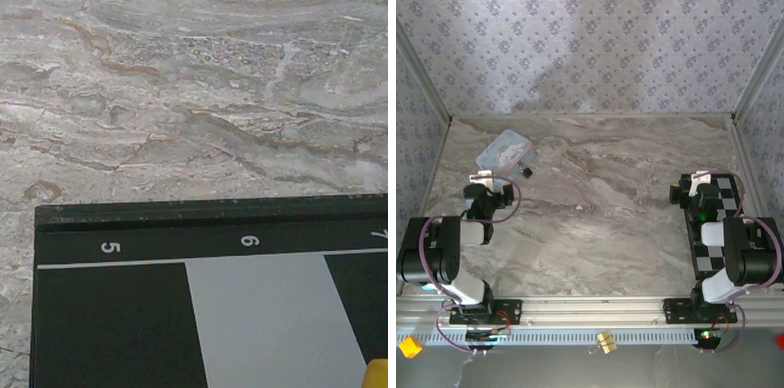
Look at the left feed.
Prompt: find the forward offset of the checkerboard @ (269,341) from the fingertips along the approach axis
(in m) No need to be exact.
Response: About 0.02 m.

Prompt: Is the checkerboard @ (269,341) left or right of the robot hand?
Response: right

